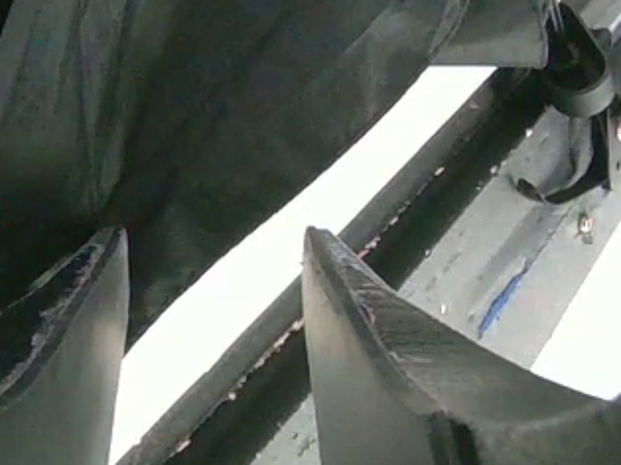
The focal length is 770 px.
Query: What is the distance between the point at (x=470, y=308) and the point at (x=336, y=458), measured point to point, in inches? Roughly is fine.
Result: 9 inches
Query: What's the range from the camera to the point at (x=138, y=123), in inches? Roughly is fine.
Result: 6 inches
Query: What's the distance from my viewpoint to the point at (x=357, y=304), in inches? Roughly is fine.
Result: 4 inches
Query: Which of the point at (x=200, y=58) and the point at (x=588, y=375) is at the front, depth-wise?
Result: The point at (x=200, y=58)
Query: What's the distance to the point at (x=336, y=458) from the camera position, in inches? Roughly is fine.
Result: 5 inches
Query: What is the depth value of the point at (x=470, y=308), in inches? Roughly is fine.
Result: 13 inches
Query: Checking: how far is the point at (x=81, y=367) from my camera right now, in inches? Roughly is fine.
Result: 4 inches
